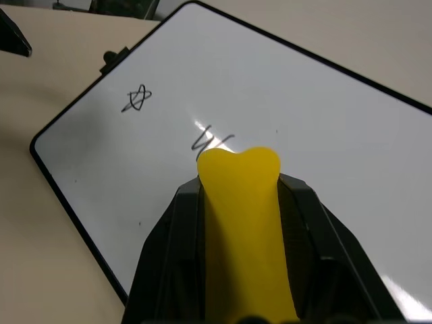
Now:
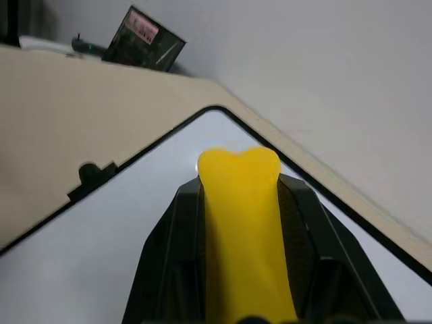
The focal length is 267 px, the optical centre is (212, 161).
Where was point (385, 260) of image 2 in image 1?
[295, 53]
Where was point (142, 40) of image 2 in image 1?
out of view
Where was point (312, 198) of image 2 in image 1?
on the gripper
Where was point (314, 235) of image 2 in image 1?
on the gripper
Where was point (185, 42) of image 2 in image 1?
out of view
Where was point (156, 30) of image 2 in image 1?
out of view
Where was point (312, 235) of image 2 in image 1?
on the gripper
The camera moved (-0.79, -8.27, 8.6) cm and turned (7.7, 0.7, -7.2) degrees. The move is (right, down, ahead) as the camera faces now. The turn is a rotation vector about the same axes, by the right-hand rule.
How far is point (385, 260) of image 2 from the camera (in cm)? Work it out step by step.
Same point in image 1: (295, 53)
Lens distortion: small
Corrected for the turn = (295, 53) rotated by (-7.7, -0.7, 7.2) degrees = (298, 103)
Shift in y = 103 - 260 = -157 px
Pixels from centre = 103 - 161 = -58 px
Depth = (focal length * move down - pixels from centre * move ahead) / shift = (267 * (-8.27) - (-58) * 8.6) / (-157) = (-2208.09 - (-498.8)) / (-157) = -1709.29 / (-157) = 10.9 cm
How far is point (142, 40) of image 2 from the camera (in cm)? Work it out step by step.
Same point in image 1: out of view, so can't triangulate
Estimated depth ~ 89.9 cm
